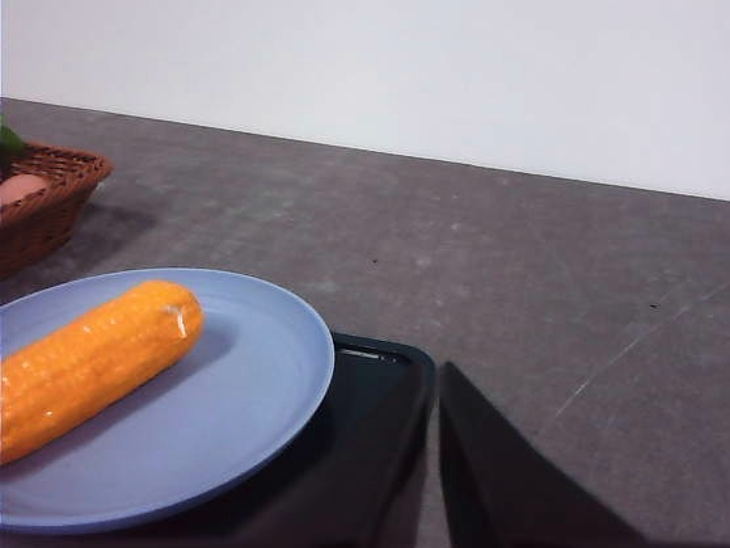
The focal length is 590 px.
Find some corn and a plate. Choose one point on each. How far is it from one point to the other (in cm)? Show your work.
Corn: pixel (91, 365), depth ≈ 27.8 cm
Plate: pixel (248, 417), depth ≈ 30.5 cm
Difference in the image plane ≈ 7.3 cm
Depth difference = 30.5 - 27.8 = 2.7 cm
Straight-line distance = √(difference in the image plane² + depth difference²) = √(7.3² + 2.7²) = 7.8 cm
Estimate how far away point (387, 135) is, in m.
0.745
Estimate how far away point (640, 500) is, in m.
0.292
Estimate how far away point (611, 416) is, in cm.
34.5
